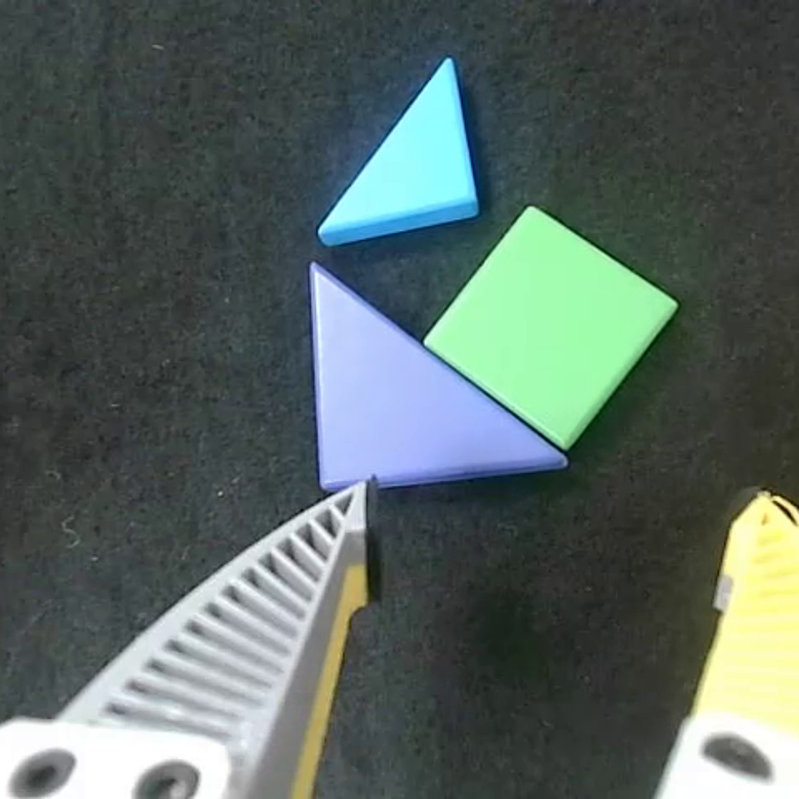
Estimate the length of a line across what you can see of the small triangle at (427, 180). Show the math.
Real size ≈ 2.4 cm
Edge pixels: (380, 146), (474, 215)
Size in pixels = √((474 − 380)² + (215 − 146)²) = 117 px
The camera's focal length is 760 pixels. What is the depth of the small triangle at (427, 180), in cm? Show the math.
Depth = focal length × real size / size in pixels = 760 × 2.4 / 117 = 15.6 cm
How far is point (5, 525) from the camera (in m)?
0.161
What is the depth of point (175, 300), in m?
0.167
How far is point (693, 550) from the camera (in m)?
0.137
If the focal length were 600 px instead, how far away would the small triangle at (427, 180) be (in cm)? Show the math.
Depth = focal length × real size / size in pixels = 600 × 2.4 / 117 = 12.3 cm
